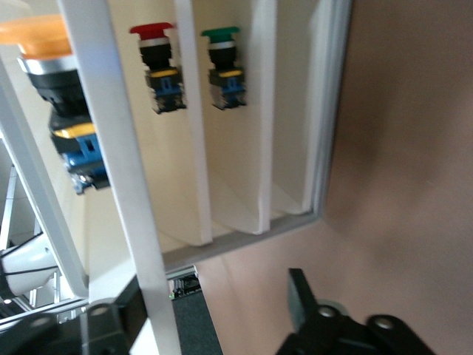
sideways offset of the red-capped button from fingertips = 6.8 cm left
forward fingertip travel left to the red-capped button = 10.3 cm
